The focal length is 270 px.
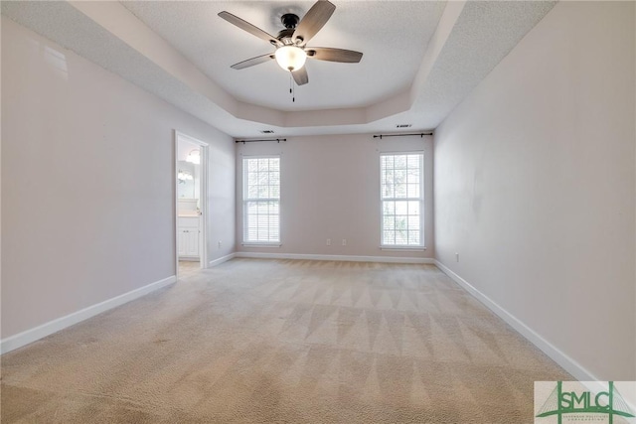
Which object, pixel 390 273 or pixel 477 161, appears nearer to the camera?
pixel 477 161

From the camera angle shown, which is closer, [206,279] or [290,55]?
[290,55]

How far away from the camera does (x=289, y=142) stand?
225 inches

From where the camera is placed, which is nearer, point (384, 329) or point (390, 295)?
point (384, 329)

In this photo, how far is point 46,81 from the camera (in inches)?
91.7

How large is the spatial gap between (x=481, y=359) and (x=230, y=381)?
168 centimetres

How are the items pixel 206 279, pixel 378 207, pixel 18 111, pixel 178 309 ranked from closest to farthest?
1. pixel 18 111
2. pixel 178 309
3. pixel 206 279
4. pixel 378 207

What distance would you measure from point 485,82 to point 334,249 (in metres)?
3.73

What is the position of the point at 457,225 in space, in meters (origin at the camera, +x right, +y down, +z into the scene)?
(1.98, 0.20, 3.87)

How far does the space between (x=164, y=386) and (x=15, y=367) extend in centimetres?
112

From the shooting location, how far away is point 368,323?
2.51 metres

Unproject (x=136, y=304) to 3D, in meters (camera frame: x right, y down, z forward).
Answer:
(-2.01, 1.03, 3.03)

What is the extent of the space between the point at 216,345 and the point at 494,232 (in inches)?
110

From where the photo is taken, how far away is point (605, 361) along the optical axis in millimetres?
1487

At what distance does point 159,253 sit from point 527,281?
4112 mm

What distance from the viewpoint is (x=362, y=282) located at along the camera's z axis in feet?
12.8

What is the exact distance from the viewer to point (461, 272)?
3.72 m

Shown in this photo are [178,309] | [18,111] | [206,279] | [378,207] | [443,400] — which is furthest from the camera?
[378,207]

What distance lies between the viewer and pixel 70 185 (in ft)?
8.23

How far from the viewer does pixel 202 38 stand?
2.82 m

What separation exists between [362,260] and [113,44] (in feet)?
15.6

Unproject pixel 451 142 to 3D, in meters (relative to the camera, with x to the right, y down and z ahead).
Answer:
(2.00, -1.04, 4.08)

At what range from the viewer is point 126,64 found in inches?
109
